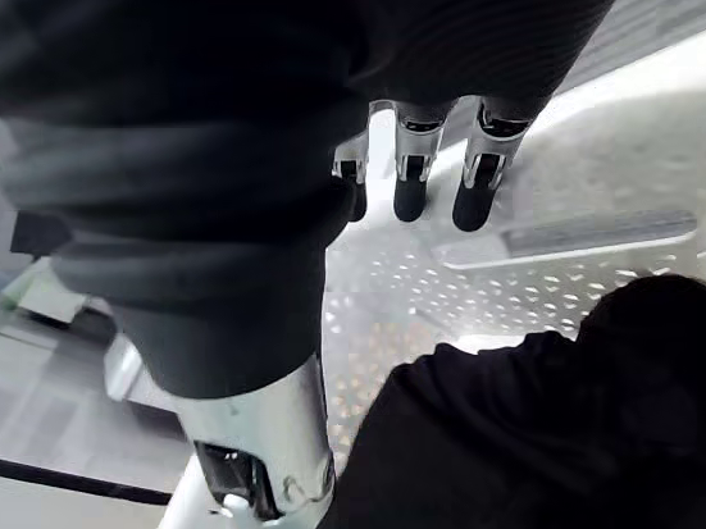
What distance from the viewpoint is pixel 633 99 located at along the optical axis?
0.277 feet

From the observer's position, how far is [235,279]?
4.7 centimetres

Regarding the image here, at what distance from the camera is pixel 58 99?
0.036m

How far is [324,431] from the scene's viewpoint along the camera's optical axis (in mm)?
69

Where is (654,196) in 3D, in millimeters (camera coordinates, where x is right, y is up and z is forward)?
(68, 15, 88)

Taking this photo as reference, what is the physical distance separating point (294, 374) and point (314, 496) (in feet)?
0.092

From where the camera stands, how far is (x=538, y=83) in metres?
0.063

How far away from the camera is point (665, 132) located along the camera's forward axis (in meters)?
0.080

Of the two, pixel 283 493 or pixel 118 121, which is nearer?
pixel 118 121

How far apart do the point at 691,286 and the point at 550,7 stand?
8.3 cm

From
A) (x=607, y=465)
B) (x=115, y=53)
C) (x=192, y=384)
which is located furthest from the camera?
(x=607, y=465)

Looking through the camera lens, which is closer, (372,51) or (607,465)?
(372,51)

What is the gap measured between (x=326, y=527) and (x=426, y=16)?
0.087 m

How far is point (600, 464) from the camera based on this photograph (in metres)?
0.086

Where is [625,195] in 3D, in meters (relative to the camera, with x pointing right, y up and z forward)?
(0.063, 0.016, 0.090)

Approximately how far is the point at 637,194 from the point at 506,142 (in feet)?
0.145

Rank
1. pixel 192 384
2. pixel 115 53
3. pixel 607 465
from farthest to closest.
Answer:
pixel 607 465 > pixel 192 384 > pixel 115 53

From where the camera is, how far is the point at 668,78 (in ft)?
0.299

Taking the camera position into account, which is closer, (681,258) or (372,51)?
(372,51)

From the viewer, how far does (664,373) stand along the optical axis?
3.60 inches

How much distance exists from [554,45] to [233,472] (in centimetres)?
7.9

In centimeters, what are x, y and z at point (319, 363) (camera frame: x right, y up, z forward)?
(-0.5, -1.6, 6.3)

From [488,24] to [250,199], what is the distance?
36mm
